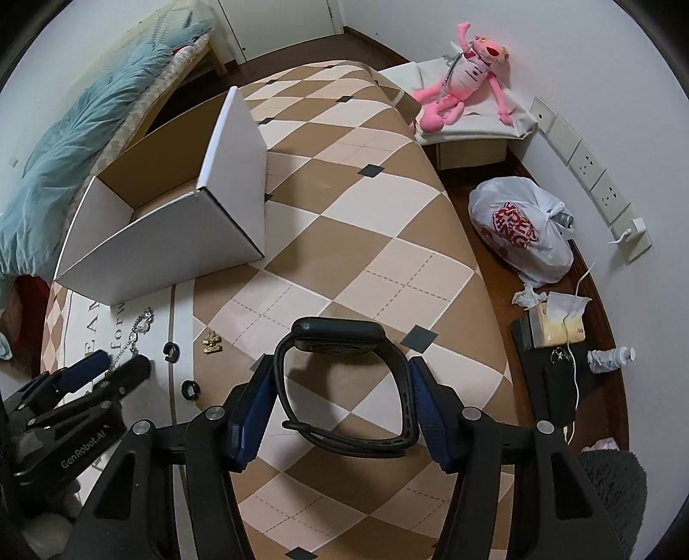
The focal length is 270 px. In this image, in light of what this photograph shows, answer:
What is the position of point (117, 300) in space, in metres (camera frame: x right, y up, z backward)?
(-0.198, -0.006, -0.172)

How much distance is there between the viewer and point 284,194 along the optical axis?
0.590 feet

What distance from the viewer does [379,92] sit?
21.8 cm

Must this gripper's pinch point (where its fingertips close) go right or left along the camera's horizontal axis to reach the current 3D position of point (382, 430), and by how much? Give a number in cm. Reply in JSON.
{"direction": "right", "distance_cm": 1.9}

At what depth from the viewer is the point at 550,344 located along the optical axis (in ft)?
1.382

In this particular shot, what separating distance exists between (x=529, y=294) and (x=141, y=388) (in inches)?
27.26

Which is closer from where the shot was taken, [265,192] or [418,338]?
[418,338]

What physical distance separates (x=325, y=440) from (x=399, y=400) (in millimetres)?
42

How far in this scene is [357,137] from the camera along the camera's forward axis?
7.49 inches

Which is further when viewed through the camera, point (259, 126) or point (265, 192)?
point (259, 126)

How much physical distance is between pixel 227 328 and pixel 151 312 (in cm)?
8.0

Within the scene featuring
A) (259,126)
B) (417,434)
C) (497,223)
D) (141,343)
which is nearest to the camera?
(417,434)

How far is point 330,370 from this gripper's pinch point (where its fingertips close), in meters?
0.008

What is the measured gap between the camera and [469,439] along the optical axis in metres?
0.064

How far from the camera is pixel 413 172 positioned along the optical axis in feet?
0.546

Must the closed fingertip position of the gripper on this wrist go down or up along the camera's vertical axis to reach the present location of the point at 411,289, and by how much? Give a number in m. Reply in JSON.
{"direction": "up", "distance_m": 0.038}

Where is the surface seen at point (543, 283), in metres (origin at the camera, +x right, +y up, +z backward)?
(0.483, 0.024, -0.505)

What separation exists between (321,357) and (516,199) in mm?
581

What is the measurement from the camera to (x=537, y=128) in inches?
17.28

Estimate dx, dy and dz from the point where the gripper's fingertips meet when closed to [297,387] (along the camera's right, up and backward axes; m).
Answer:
(-0.025, -0.013, -0.002)

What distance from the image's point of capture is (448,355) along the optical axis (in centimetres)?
12.4

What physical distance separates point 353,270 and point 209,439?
0.113 meters

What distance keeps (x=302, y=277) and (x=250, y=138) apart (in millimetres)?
113

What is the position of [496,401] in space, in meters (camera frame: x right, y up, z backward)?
(0.078, -0.055, -0.111)

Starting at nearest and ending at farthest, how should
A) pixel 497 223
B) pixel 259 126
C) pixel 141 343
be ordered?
pixel 141 343 → pixel 259 126 → pixel 497 223

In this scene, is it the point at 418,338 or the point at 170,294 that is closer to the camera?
the point at 418,338

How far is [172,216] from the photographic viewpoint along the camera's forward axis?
107 mm
